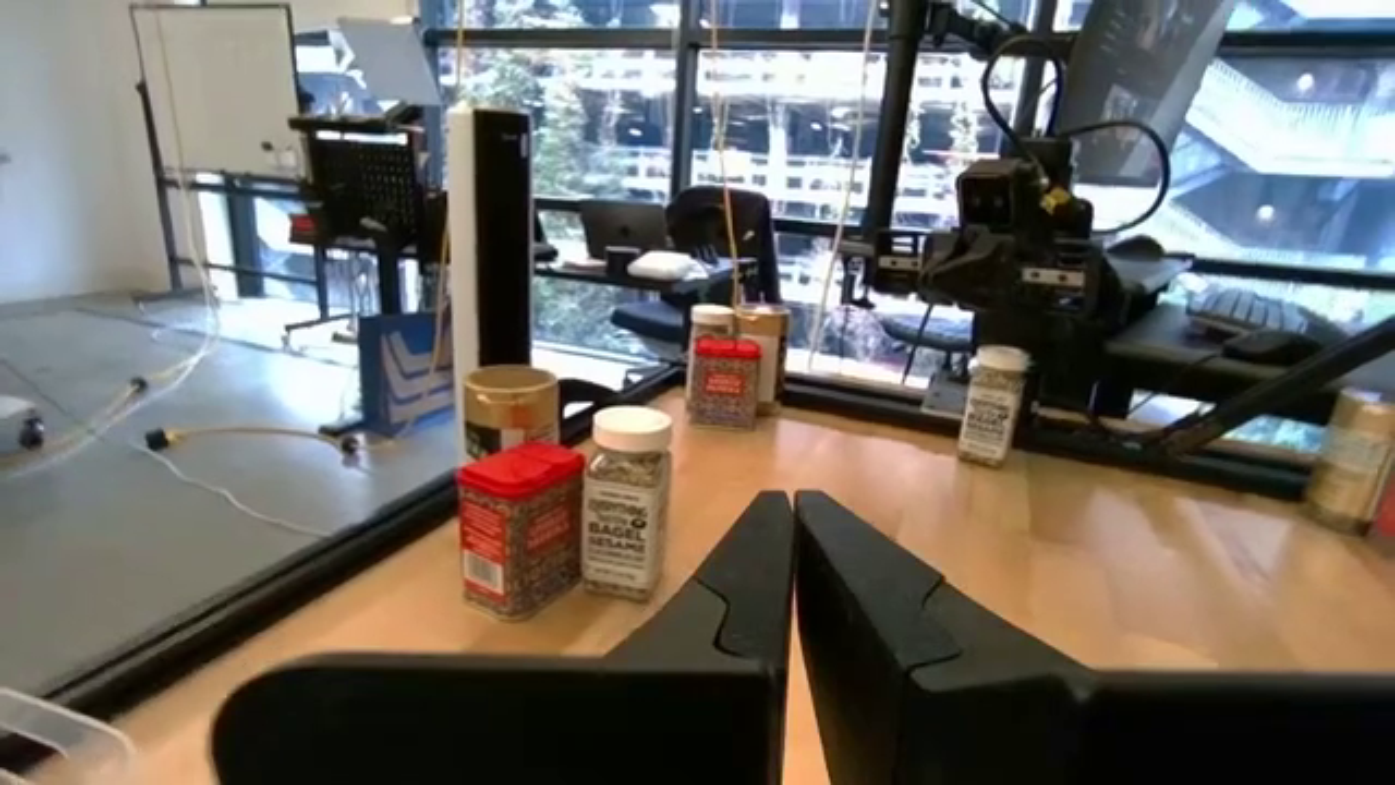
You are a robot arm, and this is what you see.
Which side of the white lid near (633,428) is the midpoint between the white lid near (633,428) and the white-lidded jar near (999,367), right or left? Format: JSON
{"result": "right"}

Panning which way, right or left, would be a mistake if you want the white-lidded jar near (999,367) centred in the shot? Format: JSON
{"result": "left"}

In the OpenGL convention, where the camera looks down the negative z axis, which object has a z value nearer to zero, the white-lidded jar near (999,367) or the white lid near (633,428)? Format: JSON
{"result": "the white lid"}

